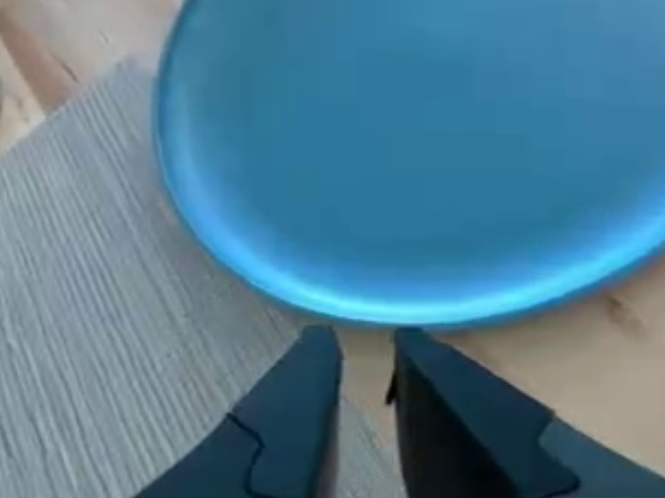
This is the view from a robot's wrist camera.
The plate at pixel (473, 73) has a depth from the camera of 11.8 inches.
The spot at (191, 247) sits 12.4 inches from the camera.
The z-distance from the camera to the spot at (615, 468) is 2.5 inches.
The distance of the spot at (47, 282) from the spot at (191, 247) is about 3.1 inches.
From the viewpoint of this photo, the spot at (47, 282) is 13.2 inches away.
